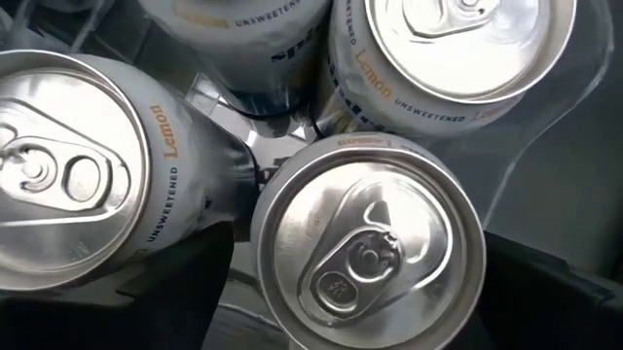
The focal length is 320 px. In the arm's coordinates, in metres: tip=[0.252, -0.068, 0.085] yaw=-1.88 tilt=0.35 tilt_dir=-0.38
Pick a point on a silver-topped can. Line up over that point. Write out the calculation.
Silver-topped can: at (369, 255)
Spot straight below the gripper: (342, 232)
Gap right in the image ≈ 0.002 m
Gap up in the image ≈ 0.002 m
Image right, in the arm's axes = (cos(yaw), sin(yaw)) = (cos(-1.88), sin(-1.88)) = (-0.304, -0.953)
Image up, in the arm's axes = (-sin(yaw), cos(yaw)) = (0.953, -0.304)
Move = gap right · image right + gap up · image up = 0.002 · (-0.304, -0.953) + 0.002 · (0.953, -0.304) = (0.001, -0.003) m
New position = tip + move = (0.252, -0.068) + (0.001, -0.003) = (0.253, -0.071) m
Length of the move = √(0.001² + (-0.003)²) = 0.003 m
Lined up to begin with (within 0.02 m)? 0.003 < 0.02, so yes
